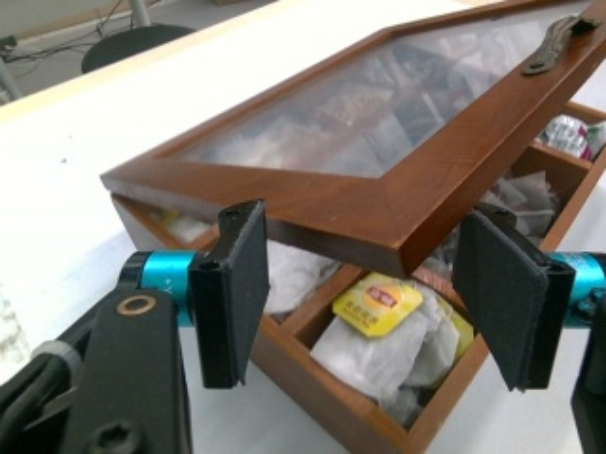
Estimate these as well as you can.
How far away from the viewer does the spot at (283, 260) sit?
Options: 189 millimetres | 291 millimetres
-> 189 millimetres
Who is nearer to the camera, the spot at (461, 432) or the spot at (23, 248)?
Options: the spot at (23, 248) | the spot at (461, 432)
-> the spot at (461, 432)
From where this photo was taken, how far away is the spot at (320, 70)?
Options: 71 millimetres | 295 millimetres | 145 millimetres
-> 295 millimetres
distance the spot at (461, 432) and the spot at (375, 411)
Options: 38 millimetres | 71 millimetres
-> 71 millimetres
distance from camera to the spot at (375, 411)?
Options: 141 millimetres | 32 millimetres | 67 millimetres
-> 141 millimetres
